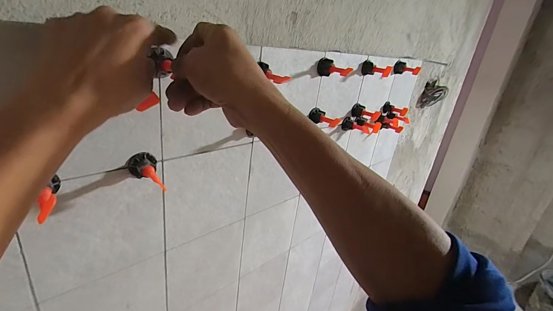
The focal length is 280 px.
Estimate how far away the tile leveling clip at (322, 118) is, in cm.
54.0
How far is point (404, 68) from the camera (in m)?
0.690
